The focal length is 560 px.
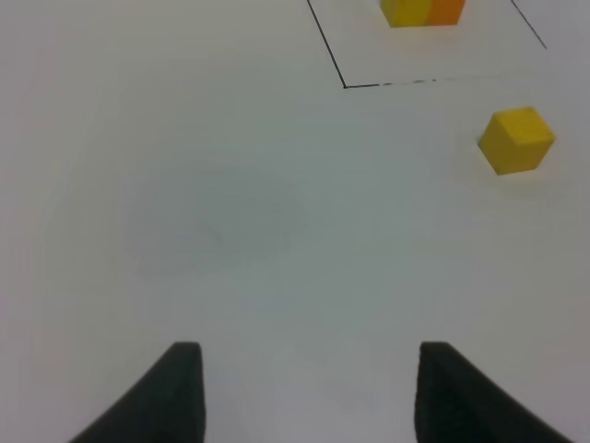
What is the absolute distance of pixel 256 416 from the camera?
1.145 feet

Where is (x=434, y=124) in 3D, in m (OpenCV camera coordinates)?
(0.129, -0.086, 0.515)

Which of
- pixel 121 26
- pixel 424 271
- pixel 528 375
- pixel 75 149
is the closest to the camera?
pixel 528 375

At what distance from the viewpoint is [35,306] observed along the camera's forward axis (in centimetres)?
38.7

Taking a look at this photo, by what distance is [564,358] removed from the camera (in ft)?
1.26

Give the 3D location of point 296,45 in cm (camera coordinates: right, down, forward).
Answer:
(0.3, -17.6, 57.5)

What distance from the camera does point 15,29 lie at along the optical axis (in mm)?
568

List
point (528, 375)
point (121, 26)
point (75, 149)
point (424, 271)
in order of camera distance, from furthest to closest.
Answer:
1. point (121, 26)
2. point (75, 149)
3. point (424, 271)
4. point (528, 375)

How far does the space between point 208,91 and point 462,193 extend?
0.812 feet

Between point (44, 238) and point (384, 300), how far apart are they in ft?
0.84

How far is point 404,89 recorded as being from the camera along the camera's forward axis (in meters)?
0.54

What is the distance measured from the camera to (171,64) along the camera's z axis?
54.8cm

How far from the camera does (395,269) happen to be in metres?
0.42

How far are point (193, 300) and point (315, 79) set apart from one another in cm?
26.0

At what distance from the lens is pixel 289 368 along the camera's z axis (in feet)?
1.21

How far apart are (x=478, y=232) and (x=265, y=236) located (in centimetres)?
16.8

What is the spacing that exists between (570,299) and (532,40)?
1.028 ft

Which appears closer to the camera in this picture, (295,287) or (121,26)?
(295,287)

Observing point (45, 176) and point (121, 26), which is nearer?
point (45, 176)

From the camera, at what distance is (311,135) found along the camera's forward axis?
49.9 centimetres

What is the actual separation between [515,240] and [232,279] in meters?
0.22

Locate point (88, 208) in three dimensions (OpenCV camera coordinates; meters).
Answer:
(-0.159, -0.008, 0.439)

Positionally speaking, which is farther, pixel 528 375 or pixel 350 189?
pixel 350 189
